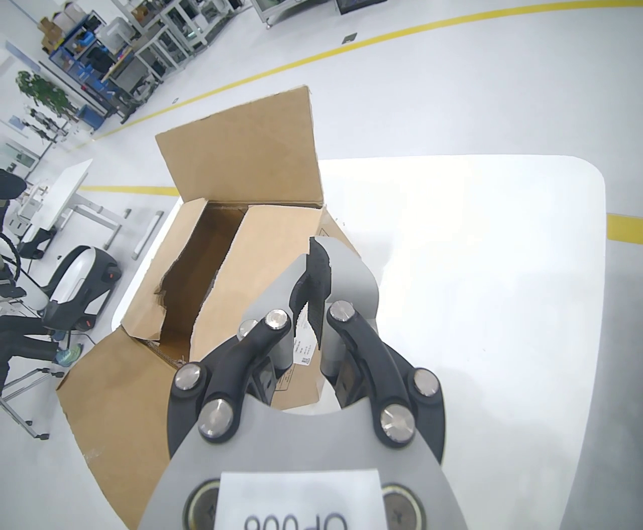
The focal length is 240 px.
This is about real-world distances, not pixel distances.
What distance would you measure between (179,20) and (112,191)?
2.971 meters

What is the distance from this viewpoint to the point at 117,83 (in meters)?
3.567

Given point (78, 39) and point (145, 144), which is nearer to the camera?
point (145, 144)

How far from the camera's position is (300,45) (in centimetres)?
226.1

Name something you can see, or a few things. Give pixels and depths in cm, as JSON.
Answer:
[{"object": "box", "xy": [241, 240], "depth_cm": 31.3}]

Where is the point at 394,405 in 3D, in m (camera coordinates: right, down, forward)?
(0.021, 0.039, 0.059)

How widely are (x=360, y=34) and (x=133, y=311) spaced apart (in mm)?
2548

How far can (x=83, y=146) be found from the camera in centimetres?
430.9

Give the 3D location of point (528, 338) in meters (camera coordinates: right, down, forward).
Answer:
(0.254, 0.100, 0.263)

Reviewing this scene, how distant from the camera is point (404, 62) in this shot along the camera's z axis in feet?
4.981

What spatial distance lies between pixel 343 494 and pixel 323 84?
2227mm

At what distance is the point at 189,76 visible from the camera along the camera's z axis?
329.3 centimetres

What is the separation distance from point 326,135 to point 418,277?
1439 mm

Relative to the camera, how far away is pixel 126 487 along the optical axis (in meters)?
0.190

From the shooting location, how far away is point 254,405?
0.061 m

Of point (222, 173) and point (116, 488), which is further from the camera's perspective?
point (222, 173)

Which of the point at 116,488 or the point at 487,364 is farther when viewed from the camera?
the point at 487,364

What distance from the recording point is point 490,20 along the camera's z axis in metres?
1.355
